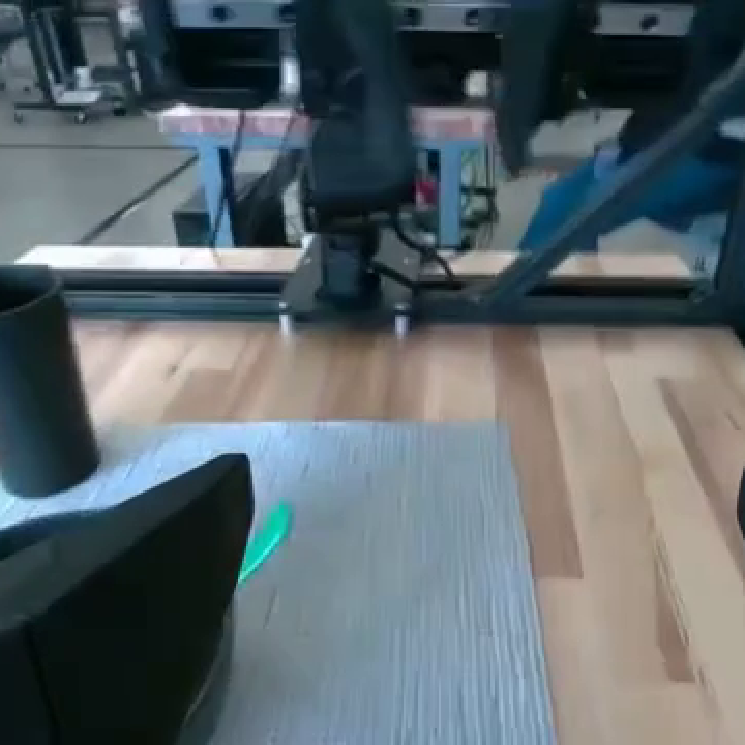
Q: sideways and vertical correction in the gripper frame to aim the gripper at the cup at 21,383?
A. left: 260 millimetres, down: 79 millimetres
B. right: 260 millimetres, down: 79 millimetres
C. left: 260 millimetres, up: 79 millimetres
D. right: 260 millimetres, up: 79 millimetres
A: A
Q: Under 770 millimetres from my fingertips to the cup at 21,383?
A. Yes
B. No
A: A
